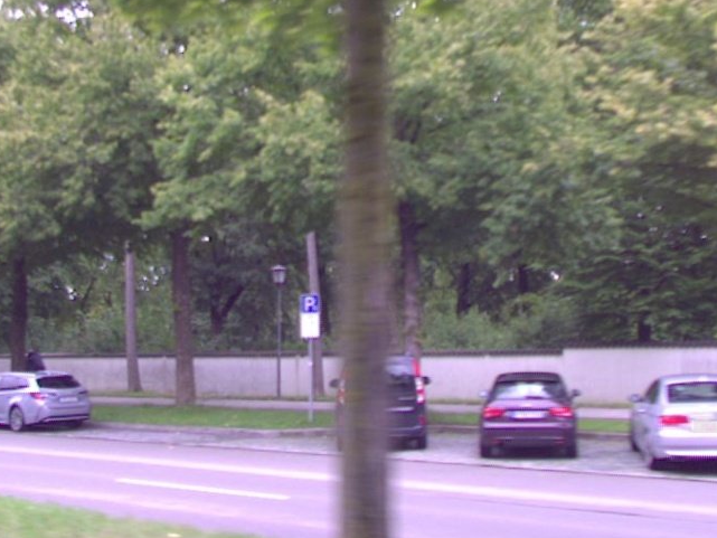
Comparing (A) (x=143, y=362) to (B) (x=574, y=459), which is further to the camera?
(A) (x=143, y=362)

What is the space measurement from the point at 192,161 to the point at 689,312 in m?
17.3

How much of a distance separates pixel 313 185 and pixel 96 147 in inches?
225

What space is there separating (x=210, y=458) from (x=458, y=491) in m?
7.57

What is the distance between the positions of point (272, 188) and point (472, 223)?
447 cm

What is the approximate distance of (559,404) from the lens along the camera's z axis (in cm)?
1844

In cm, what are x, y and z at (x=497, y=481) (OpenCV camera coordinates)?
(201, 300, 1603)

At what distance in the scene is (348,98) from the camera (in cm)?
467

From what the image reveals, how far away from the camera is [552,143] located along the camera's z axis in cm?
2163

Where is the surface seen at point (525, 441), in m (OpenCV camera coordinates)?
(2.78, 2.78, 18.45)

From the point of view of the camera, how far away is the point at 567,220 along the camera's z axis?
2571cm

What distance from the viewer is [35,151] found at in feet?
86.8

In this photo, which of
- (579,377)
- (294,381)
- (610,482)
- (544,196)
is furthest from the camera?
(294,381)

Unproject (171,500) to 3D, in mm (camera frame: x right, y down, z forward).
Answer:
(-2195, 2655, 12969)

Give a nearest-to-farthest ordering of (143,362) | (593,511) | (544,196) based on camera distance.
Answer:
(593,511) → (544,196) → (143,362)

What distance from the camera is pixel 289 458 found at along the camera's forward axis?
21.0 meters

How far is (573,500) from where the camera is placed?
1339 cm

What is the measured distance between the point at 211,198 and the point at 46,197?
6076 millimetres

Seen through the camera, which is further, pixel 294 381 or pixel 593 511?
pixel 294 381

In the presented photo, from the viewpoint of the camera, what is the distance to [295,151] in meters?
21.6

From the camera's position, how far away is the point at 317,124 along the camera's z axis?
72.5ft

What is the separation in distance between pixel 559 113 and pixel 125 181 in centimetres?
1091

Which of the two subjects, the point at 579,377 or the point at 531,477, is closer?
the point at 531,477
